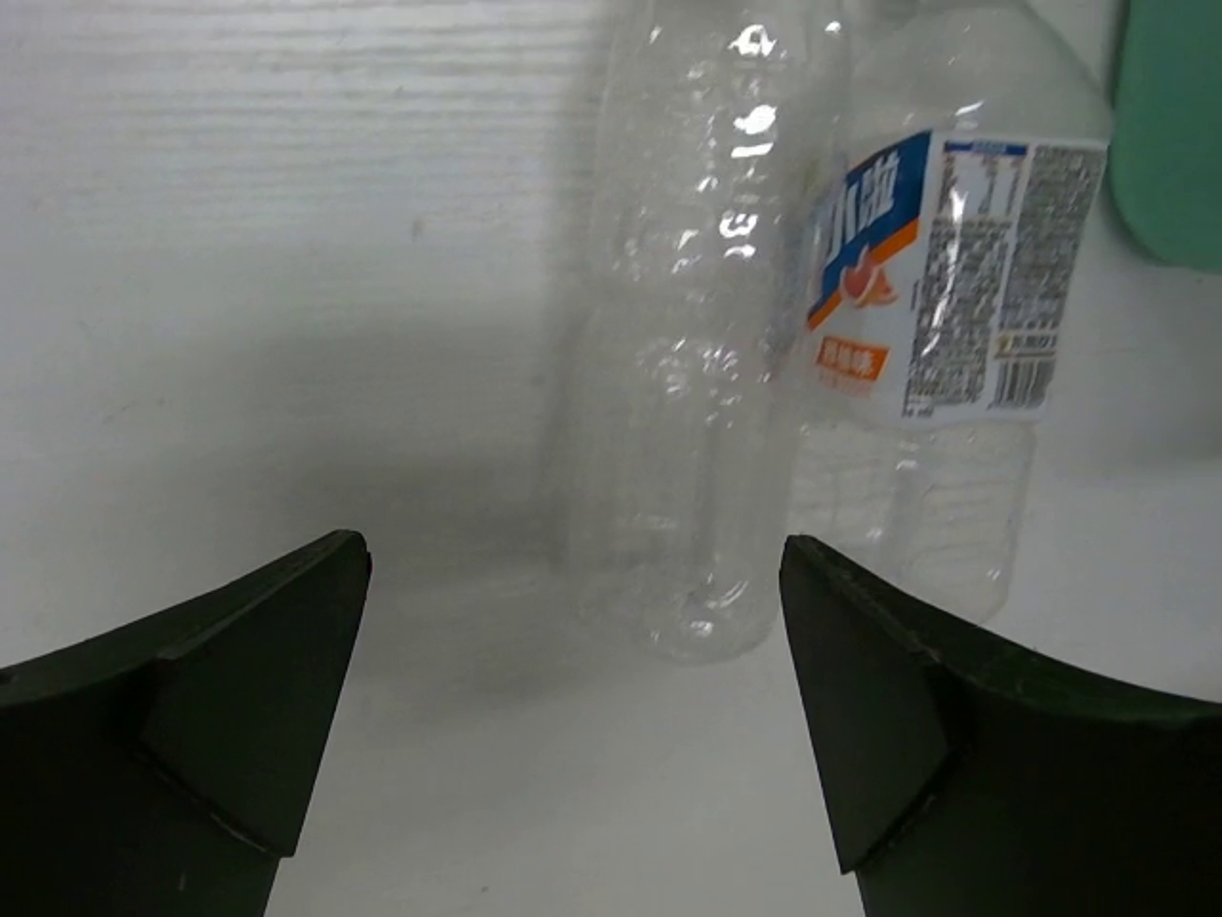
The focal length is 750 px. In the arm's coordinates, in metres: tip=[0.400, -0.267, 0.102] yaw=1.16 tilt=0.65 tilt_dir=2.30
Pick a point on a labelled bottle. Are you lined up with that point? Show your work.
Labelled bottle: pixel (955, 325)
Going straight down, the gripper lands at: (497, 441)
Error right in the picture: about 0.107 m
Error up in the picture: about 0.038 m
Picture right, in the arm's axes = (cos(yaw), sin(yaw)) = (cos(1.16), sin(1.16)) = (0.399, 0.917)
Picture up, in the arm's axes = (-sin(yaw), cos(yaw)) = (-0.917, 0.399)
Move = error right * picture right + error up * picture up = 0.107 * (0.399, 0.917) + 0.038 * (-0.917, 0.399) = (0.008, 0.113) m
New position = tip + move = (0.400, -0.267) + (0.008, 0.113) = (0.408, -0.154) m
Distance to move = sqrt(0.008^2 + 0.113^2) = 0.113 m
Lined up (within 0.02 m)? 0.113 >= 0.02, so no
